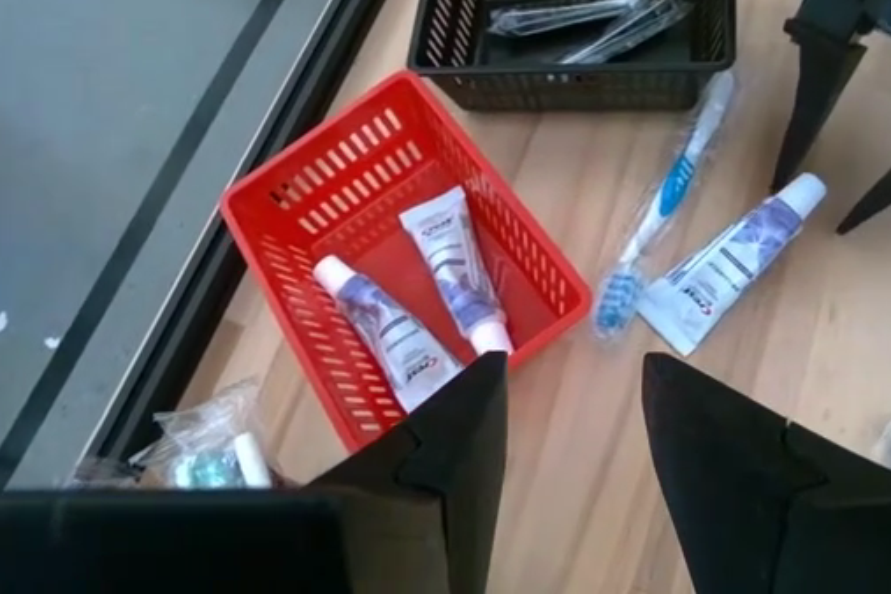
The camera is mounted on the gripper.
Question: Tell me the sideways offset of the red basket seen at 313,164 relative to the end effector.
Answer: For the red basket seen at 313,164: 0.115 metres to the left.

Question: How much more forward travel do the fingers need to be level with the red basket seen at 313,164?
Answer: 0.185 metres from the fingertips.

